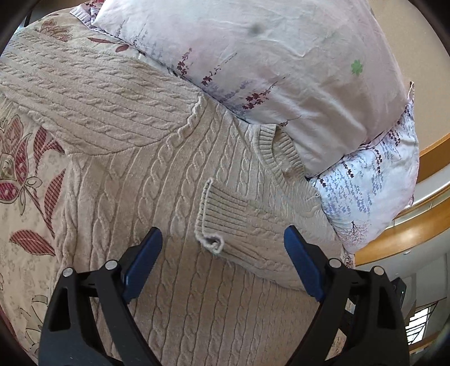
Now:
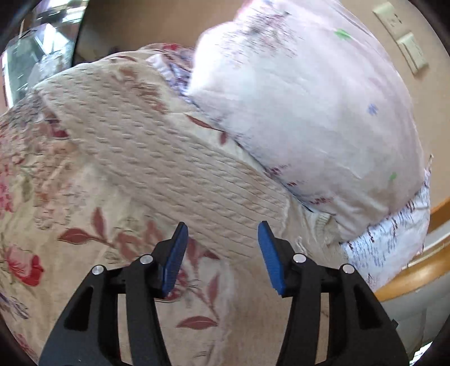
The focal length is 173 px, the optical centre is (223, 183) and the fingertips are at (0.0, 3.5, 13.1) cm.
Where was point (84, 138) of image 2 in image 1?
out of view
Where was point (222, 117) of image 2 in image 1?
[120, 28]
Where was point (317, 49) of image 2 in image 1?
out of view
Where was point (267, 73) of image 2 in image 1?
out of view
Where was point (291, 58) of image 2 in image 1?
out of view
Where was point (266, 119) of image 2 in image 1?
[155, 10]
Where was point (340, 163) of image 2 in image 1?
[262, 34]
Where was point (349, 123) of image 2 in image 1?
out of view
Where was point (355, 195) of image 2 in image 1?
[302, 85]
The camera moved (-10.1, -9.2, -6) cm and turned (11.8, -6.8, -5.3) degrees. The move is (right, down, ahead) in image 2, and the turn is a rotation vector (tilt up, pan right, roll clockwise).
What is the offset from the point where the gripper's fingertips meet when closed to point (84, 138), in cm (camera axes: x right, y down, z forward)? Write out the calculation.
Same point in image 1: out of view, so can't triangulate
Depth: about 12.4 cm
Right of the camera: about -13.6 cm
Down from the camera: about -4.4 cm
Offset = (right, down, depth) - fingertips = (-13.6, -4.4, 12.4) - (0.0, 3.5, 13.1) = (-13.6, -7.9, -0.7) cm
Between the fingers? no
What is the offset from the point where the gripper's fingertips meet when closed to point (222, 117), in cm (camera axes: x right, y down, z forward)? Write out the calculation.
Same point in image 1: (120, 28)
Lens distortion: too large to triangulate
Depth: about 24.8 cm
Right of the camera: about -0.2 cm
Down from the camera: about -10.1 cm
Offset = (right, down, depth) - fingertips = (-0.2, -10.1, 24.8) - (0.0, 3.5, 13.1) = (-0.2, -13.6, 11.7) cm
Between the fingers? no
